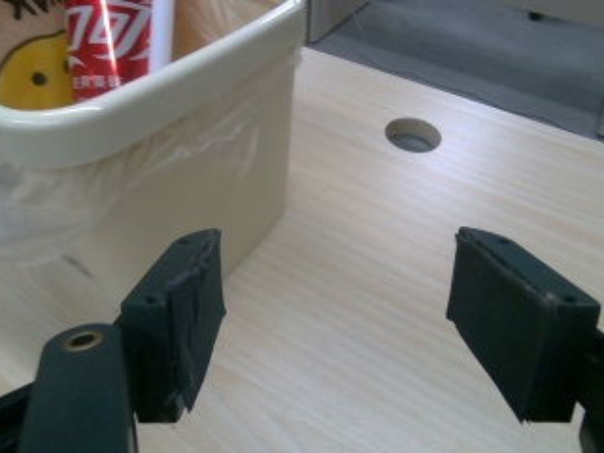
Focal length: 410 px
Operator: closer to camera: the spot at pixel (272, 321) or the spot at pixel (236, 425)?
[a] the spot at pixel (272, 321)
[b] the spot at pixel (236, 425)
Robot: b
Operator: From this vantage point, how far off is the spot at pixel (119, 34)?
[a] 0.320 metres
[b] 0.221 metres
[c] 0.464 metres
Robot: b
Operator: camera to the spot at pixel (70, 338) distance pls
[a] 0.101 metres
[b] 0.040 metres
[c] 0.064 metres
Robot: c
